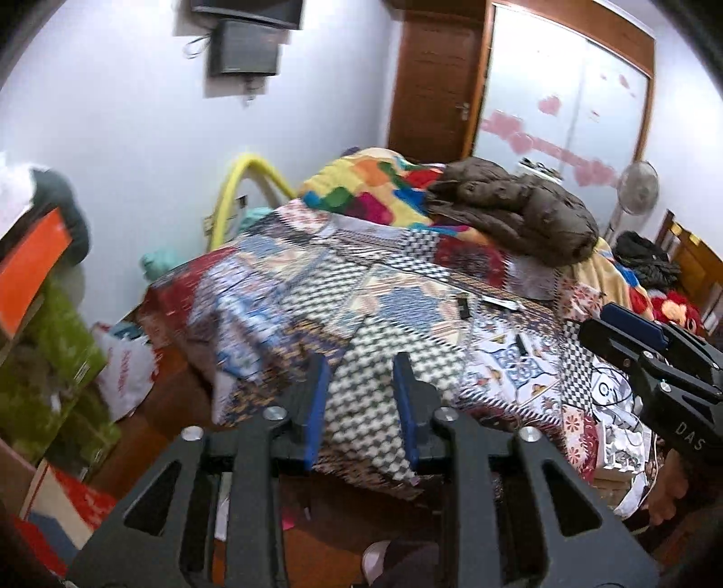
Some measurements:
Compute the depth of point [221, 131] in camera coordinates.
1.033 m or so.
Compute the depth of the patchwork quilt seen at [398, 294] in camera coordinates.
0.564 m or so.
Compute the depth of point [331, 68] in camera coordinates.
1.521 m or so.
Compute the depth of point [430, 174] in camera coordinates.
1.042 m or so.
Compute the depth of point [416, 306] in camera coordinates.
0.540 m or so.
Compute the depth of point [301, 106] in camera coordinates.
1.464 m or so.
